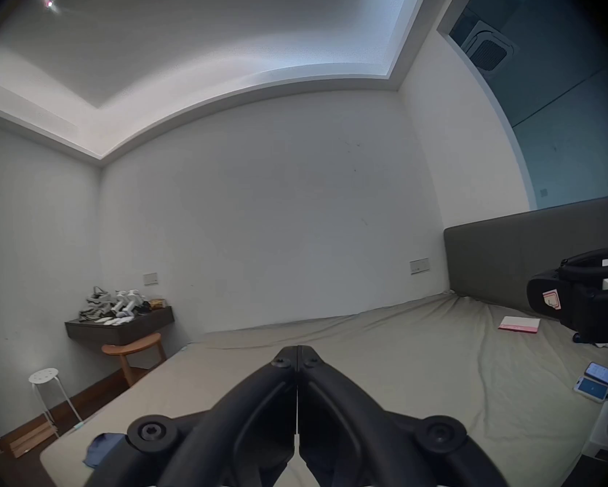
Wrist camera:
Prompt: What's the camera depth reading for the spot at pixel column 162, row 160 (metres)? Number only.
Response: 1.51

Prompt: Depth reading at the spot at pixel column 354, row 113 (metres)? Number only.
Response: 1.51

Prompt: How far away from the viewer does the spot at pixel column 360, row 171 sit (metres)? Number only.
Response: 1.48

